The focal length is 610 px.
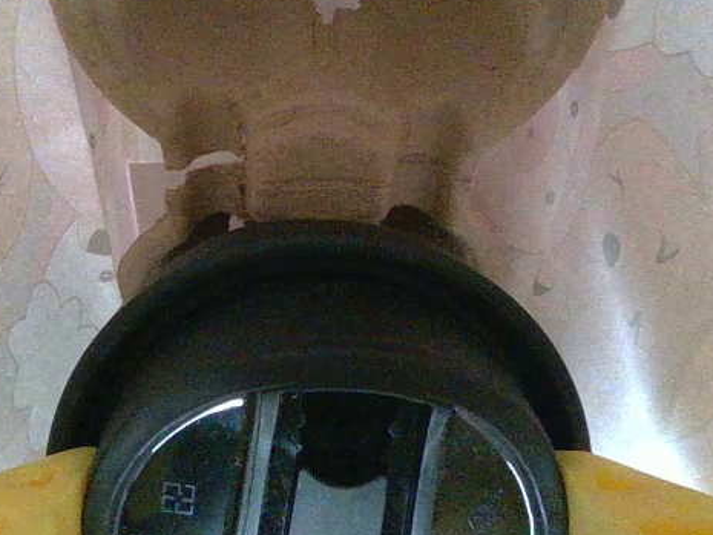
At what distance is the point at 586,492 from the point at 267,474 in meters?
0.041

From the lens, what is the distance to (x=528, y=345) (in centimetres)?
9.5

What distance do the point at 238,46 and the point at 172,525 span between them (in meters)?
0.089

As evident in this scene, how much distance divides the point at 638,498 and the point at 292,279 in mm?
53

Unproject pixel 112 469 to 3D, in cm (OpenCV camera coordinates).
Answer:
(-3.1, 2.6, 7.5)

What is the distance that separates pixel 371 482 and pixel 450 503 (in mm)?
11

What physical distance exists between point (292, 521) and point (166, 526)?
0.054ft

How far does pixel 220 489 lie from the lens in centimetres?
7.9

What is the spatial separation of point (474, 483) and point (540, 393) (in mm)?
24

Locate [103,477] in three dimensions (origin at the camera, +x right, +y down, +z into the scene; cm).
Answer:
(-3.2, 2.7, 7.5)

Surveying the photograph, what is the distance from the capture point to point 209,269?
84mm

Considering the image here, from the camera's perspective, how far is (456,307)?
0.302 feet

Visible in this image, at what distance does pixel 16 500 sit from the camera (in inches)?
2.84

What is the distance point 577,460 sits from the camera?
0.088 meters

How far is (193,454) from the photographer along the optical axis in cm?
7.7

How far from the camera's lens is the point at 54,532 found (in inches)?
2.86

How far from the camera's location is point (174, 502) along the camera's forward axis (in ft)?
0.255

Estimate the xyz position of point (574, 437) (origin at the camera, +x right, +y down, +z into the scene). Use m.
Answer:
(0.035, 0.027, 0.100)
